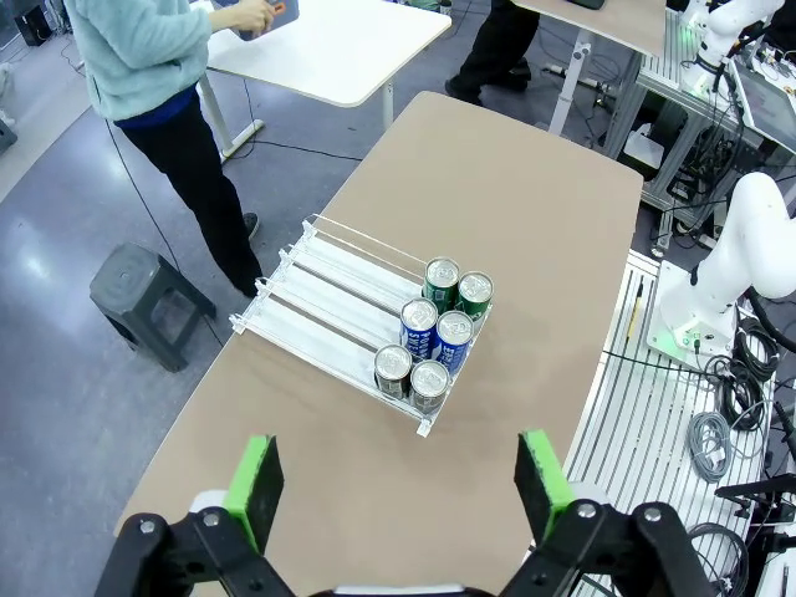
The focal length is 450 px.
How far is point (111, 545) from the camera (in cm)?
127.9
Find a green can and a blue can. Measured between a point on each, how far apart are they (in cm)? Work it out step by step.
Green can: at (440, 289), depth ≈ 63.6 cm
Blue can: at (418, 314), depth ≈ 61.4 cm
Gap in the image plane ≈ 4.8 cm
Depth gap = 63.6 − 61.4 = 2.2 cm
Distance = √(gap in the image plane² + depth gap²) = √(4.8² + 2.2²) = 5.3 cm
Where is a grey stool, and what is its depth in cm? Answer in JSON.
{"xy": [133, 279], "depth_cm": 135.0}
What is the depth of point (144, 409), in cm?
155.5
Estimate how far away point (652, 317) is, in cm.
90.7
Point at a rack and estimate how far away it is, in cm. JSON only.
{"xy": [336, 295], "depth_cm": 78.0}
